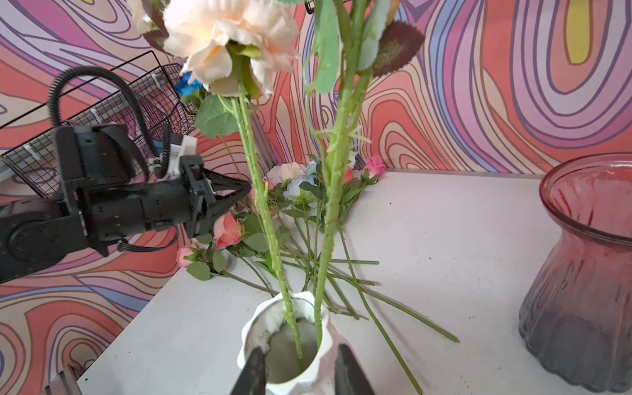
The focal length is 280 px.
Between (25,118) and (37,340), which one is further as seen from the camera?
(37,340)

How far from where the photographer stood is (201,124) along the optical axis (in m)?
0.21

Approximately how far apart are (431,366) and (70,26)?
84.5 cm

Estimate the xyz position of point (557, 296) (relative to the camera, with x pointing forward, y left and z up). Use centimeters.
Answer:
(28.7, -23.2, -9.0)

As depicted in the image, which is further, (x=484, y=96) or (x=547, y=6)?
(x=484, y=96)

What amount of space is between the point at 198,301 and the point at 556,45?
76.4cm

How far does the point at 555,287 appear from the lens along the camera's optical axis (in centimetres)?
28.8

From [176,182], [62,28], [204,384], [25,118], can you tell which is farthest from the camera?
[62,28]

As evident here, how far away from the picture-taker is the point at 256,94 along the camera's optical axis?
0.17 metres

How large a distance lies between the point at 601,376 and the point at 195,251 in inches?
26.64

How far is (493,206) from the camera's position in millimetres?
528

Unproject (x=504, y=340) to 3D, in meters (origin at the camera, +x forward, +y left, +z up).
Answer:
(0.366, -0.234, -0.168)

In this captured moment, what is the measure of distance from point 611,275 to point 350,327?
0.30 m

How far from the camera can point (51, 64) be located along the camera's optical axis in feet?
1.67

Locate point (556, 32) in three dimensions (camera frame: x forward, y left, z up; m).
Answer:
(0.453, -0.360, 0.232)

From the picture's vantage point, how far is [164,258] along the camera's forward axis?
0.72 meters

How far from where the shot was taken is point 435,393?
1.131ft

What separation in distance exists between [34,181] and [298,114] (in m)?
0.61

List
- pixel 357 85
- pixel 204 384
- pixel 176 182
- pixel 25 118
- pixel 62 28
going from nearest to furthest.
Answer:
pixel 357 85
pixel 176 182
pixel 204 384
pixel 25 118
pixel 62 28

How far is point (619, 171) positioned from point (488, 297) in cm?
22.1

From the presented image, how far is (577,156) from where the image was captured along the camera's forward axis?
52.8 cm

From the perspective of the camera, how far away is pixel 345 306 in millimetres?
467

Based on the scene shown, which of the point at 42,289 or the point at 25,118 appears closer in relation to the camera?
the point at 25,118
